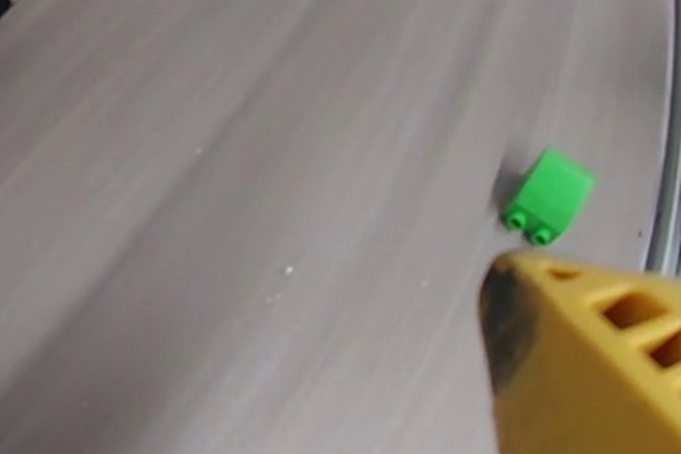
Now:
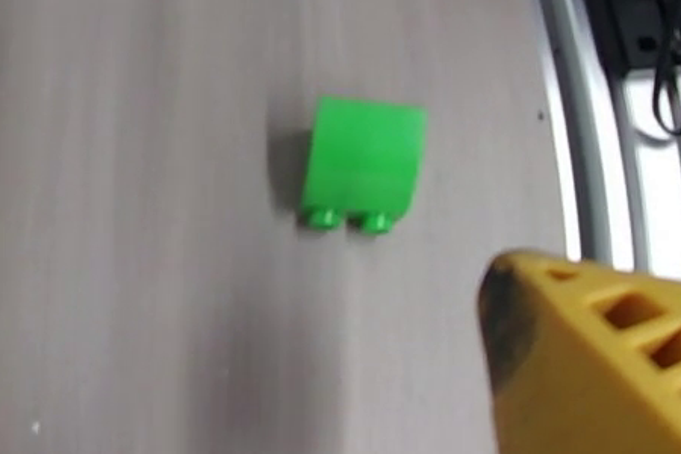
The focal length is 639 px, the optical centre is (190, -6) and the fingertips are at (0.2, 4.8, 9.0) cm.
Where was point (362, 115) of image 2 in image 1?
[561, 167]
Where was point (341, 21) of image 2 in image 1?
[557, 129]
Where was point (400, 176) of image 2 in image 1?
[569, 205]
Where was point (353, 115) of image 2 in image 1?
[559, 163]
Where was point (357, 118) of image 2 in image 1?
[560, 166]
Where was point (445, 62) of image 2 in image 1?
[601, 181]
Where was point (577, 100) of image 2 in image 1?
[660, 241]
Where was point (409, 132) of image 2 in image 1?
[580, 186]
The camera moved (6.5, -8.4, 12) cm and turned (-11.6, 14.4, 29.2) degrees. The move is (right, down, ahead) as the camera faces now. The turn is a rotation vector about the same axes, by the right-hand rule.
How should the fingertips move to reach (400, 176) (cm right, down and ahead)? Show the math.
Same point in image 1: (569, 205)
Lens distortion: small
Corrected for the turn = (569, 205) rotated by (11.6, -14.4, -29.2) degrees = (393, -87)
Parallax in y = -87 - 176 = -263 px
Pixels from centre = -87 - (-6) = -81 px
Depth = (focal length * move down - pixels from centre * move ahead) / parallax = (639 * (-8.4) - (-81) * 12) / (-263) = (-5367.6 - (-972)) / (-263) = -4395.6 / (-263) = 16.7 cm
Right of the camera ~ 5.9 cm
Down from the camera ~ 5.1 cm
Offset = (right, down, depth) - fingertips = (5.9, 5.1, 16.7) - (0.2, 4.8, 9.0) = (5.7, 0.3, 7.7) cm
Would closing now pinch that exact spot? no
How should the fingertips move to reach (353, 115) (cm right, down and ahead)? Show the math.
Same point in image 1: (559, 163)
Lens distortion: small
Corrected for the turn = (559, 163) rotated by (11.6, -14.4, -29.2) degrees = (372, -116)
Parallax in y = -116 - 115 = -231 px
Pixels from centre = -116 - (-6) = -110 px
Depth = (focal length * move down - pixels from centre * move ahead) / parallax = (639 * (-8.4) - (-110) * 12) / (-231) = (-5367.6 - (-1320)) / (-231) = -4047.6 / (-231) = 17.5 cm
Right of the camera ~ 4.6 cm
Down from the camera ~ 3.4 cm
Offset = (right, down, depth) - fingertips = (4.6, 3.4, 17.5) - (0.2, 4.8, 9.0) = (4.4, -1.4, 8.5) cm
Would closing now pinch that exact spot? no
